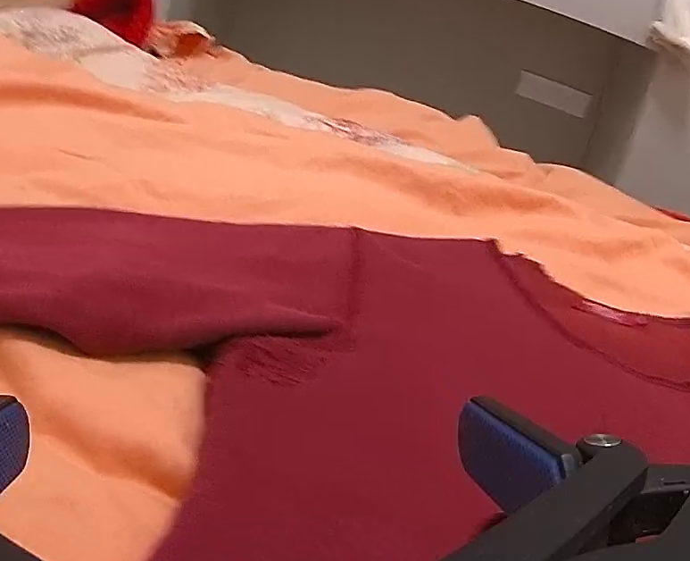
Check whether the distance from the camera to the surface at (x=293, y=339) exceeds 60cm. No.
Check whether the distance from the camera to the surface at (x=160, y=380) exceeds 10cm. Yes.
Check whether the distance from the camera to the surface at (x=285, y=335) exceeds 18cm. Yes.
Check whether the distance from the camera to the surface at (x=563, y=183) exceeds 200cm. No.
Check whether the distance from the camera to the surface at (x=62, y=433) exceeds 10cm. Yes.
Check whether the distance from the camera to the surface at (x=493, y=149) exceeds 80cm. Yes.
